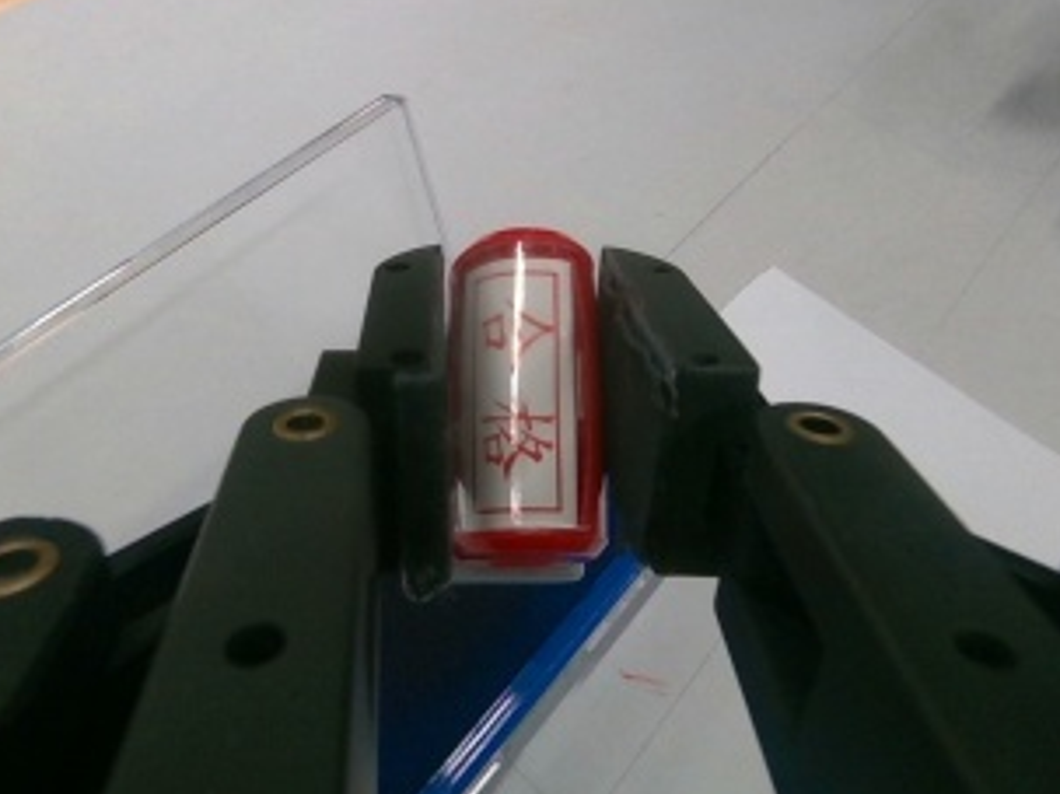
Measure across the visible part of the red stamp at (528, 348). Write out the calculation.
Physical span ≈ 4.7 cm
Edges: (528, 229), (528, 564)
Span in the image = 564 - 229 = 335 px
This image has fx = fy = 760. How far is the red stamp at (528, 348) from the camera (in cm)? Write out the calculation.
Distance = focal length × physical span / span in the image = 760 × 4.7 / 335 = 10.7 cm
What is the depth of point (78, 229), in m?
0.275
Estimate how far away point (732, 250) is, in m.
0.289
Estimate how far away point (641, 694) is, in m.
0.204
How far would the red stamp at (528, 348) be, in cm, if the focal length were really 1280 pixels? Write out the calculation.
Distance = focal length × physical span / span in the image = 1280 × 4.7 / 335 = 18.0 cm
